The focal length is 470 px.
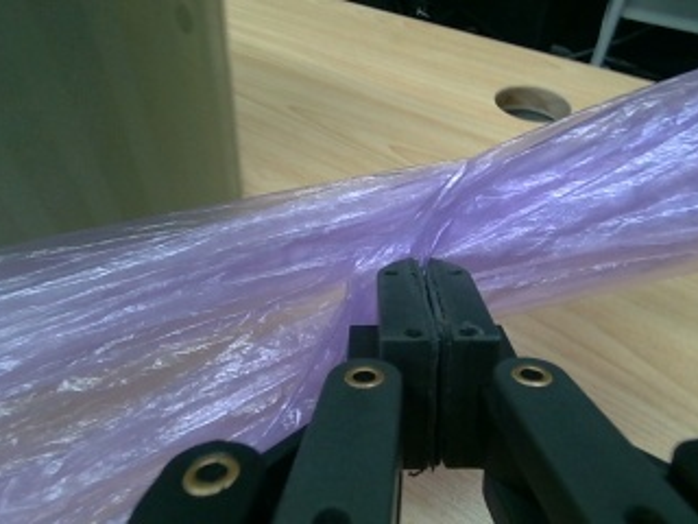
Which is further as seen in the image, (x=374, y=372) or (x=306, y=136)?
(x=306, y=136)

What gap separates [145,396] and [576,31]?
2.02m

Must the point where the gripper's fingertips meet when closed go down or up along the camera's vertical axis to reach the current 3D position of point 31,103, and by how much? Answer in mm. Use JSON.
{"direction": "up", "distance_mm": 50}

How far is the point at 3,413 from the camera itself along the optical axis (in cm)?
14.5

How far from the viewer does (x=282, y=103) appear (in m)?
0.30

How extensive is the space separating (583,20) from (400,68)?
1.74m

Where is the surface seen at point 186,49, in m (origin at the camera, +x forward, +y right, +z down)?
(0.156, -0.052, -0.069)

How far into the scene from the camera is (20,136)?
0.13 meters

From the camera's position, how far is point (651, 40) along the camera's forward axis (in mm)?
1644

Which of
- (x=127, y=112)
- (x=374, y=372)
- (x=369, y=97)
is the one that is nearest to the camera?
(x=374, y=372)

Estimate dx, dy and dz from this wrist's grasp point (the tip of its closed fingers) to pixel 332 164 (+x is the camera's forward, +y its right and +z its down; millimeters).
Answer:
(144, -24, -61)

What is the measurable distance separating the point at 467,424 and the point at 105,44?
13.4 cm

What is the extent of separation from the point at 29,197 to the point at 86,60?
4.3cm

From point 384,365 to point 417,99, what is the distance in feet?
0.88

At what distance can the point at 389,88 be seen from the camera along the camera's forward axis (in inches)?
12.50

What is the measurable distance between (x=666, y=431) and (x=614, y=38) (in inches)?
77.76

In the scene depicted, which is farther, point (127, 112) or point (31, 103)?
point (127, 112)

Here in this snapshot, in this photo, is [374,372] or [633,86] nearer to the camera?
[374,372]

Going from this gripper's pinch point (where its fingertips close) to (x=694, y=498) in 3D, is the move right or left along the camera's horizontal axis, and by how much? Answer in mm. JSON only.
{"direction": "right", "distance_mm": 23}

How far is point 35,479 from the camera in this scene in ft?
0.42

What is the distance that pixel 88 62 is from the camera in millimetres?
131

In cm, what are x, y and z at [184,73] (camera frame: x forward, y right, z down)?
(16.0, -5.4, -6.3)

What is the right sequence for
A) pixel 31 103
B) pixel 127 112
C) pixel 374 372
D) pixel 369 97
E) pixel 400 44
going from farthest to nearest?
1. pixel 400 44
2. pixel 369 97
3. pixel 127 112
4. pixel 31 103
5. pixel 374 372

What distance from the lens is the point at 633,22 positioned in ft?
5.34

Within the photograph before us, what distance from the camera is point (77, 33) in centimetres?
12.6

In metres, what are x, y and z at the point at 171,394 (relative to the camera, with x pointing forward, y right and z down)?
(0.150, -0.055, 0.041)

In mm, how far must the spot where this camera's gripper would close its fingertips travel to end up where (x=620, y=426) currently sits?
96
